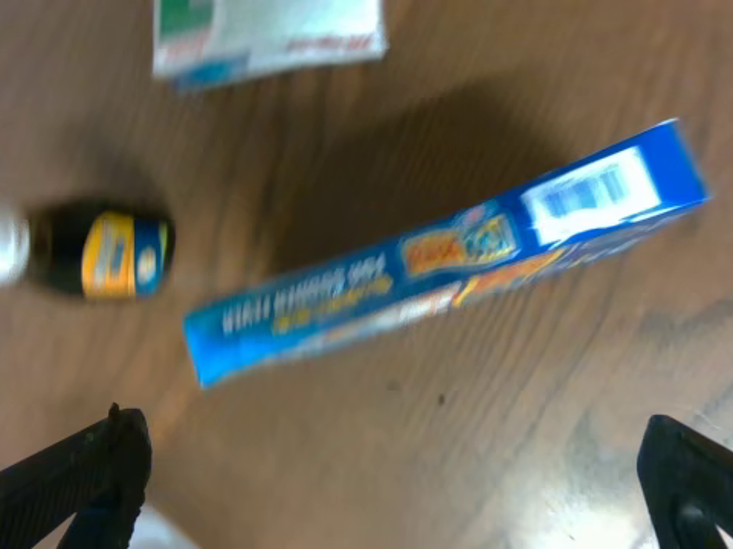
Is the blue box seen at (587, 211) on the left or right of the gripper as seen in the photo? It's right for the blue box seen at (587, 211).
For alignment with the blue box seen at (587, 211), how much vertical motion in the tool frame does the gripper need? Roughly 28 millimetres up.
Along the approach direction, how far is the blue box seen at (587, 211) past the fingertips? Still 65 millimetres.
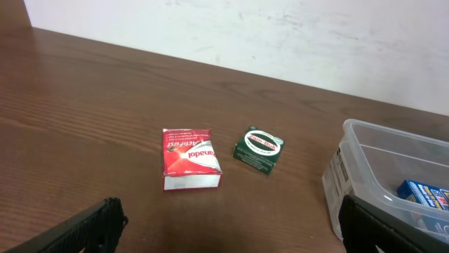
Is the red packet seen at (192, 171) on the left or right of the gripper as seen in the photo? It's left for the red packet seen at (192, 171).
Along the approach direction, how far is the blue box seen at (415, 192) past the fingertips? Still 164 millimetres.
